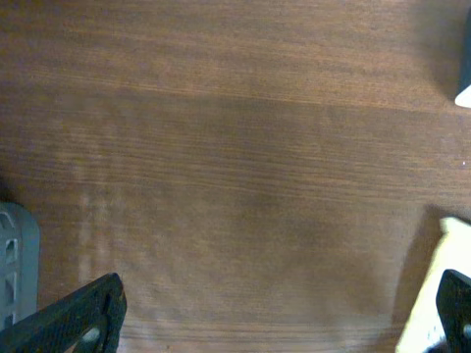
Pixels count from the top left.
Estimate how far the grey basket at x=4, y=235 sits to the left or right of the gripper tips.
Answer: Left: 256 mm
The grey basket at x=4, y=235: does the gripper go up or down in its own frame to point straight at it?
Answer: Down
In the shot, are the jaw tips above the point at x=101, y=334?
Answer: Yes
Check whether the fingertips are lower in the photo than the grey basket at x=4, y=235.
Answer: Yes
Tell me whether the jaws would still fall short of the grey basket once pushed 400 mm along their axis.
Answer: No
